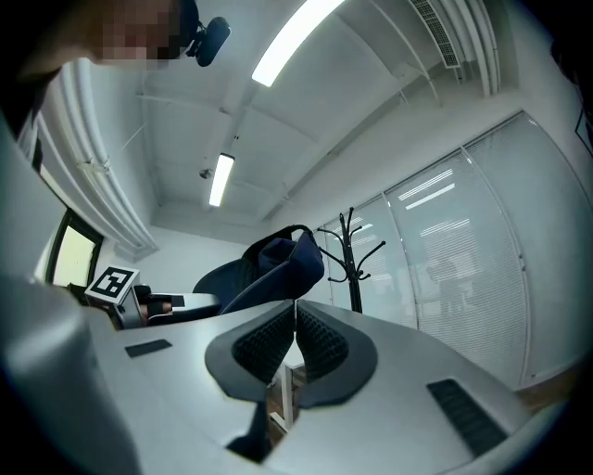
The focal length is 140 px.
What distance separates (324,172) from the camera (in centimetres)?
222.7

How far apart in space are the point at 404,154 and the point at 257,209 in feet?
9.95

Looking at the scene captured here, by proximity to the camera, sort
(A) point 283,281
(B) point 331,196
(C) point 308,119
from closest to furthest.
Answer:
(A) point 283,281, (C) point 308,119, (B) point 331,196

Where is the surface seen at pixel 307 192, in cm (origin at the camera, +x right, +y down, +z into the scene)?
(18.4, -78.7, 256.5)

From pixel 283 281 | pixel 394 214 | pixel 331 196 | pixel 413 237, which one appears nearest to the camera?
pixel 283 281

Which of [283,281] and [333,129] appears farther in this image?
[333,129]

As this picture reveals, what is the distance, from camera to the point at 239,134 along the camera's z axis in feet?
5.13

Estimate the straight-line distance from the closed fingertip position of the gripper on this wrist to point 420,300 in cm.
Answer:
145.6

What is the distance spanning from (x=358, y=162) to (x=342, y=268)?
4.652 feet

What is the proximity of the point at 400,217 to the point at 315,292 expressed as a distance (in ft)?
4.96

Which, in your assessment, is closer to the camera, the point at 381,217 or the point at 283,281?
the point at 283,281

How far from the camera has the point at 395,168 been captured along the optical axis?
125.7 centimetres

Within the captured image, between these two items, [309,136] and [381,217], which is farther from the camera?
[309,136]

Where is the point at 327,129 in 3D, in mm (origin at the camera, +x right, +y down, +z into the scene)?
(399, -1387, 1579)

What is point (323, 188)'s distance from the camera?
2193 mm

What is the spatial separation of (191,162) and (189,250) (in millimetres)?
1725

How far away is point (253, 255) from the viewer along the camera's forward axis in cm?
24.8

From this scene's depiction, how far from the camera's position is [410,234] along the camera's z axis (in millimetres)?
1091

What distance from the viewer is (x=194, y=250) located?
8.328 ft

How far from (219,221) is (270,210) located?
123.4 cm

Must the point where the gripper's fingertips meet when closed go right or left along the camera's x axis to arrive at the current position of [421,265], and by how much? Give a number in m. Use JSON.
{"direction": "right", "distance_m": 1.092}

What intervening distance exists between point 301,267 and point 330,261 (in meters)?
1.80

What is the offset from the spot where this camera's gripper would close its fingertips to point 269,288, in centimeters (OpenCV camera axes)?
(-2.6, 0.9, 4.7)

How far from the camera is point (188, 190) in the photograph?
7.845ft

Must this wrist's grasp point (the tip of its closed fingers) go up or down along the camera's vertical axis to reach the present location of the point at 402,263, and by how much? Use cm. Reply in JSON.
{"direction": "down", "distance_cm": 21.6}

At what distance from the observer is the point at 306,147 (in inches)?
73.15

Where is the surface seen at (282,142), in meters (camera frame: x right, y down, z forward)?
(-0.213, -1.290, 1.756)
